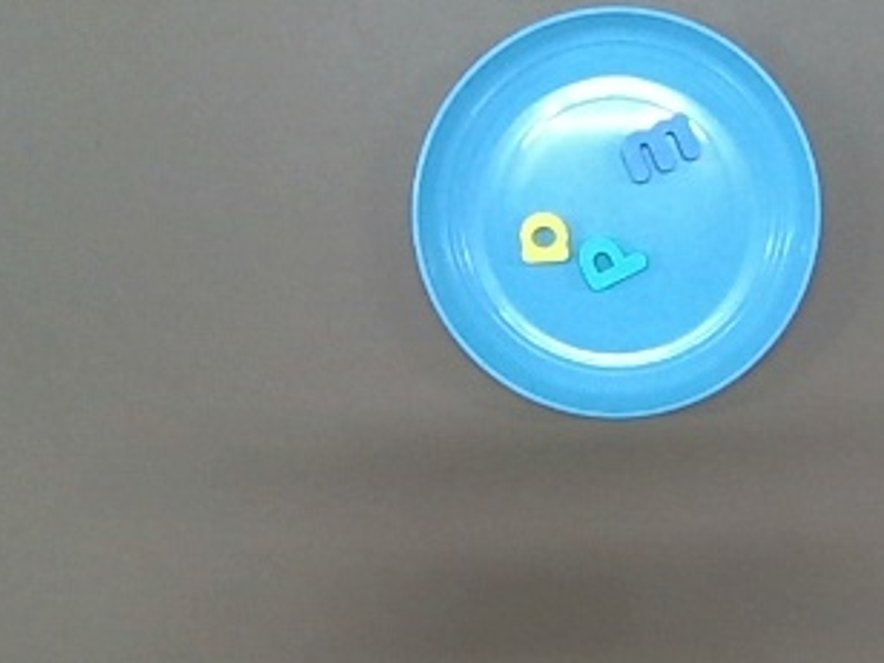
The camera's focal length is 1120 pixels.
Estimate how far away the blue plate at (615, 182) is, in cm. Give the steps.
Physical span ≈ 19.6 cm
Edge pixels: (617, 10), (617, 417)
Span in pixels = 417 − 10 = 407 px
Depth = focal length × physical span / span in pixels = 1120 × 19.6 / 407 = 53.9 cm
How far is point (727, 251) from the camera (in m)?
0.556
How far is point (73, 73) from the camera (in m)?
0.553
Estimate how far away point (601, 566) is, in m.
0.586
